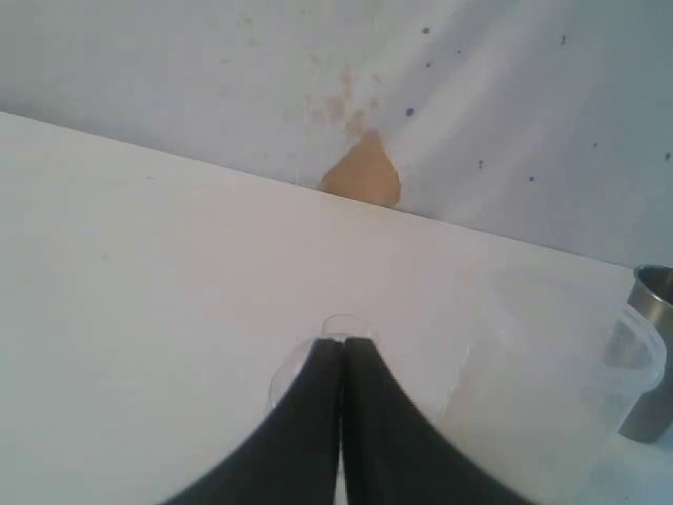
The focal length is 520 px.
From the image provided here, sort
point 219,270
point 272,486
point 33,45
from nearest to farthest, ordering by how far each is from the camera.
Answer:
point 272,486 → point 219,270 → point 33,45

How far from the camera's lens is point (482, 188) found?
2.268 ft

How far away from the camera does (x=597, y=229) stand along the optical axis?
69.8cm

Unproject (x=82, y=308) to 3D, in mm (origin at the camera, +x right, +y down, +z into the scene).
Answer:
(-192, 61, 397)

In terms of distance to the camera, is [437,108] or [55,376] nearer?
[55,376]

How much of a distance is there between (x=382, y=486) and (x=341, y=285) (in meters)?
0.447

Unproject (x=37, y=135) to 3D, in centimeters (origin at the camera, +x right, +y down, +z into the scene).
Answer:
(-37.1, -11.7, 65.4)

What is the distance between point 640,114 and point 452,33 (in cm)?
24.4

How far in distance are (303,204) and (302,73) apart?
16.4cm

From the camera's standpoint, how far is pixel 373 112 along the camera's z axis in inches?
26.01

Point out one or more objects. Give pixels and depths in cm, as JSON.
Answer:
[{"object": "cap", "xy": [343, 323], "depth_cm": 45.4}]

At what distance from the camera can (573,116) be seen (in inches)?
24.83

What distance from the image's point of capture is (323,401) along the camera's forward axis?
87 millimetres

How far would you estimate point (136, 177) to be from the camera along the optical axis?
616 millimetres

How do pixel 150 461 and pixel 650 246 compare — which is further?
pixel 650 246

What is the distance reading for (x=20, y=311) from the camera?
1.247ft

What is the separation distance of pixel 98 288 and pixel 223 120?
1.100ft

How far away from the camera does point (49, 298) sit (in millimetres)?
400
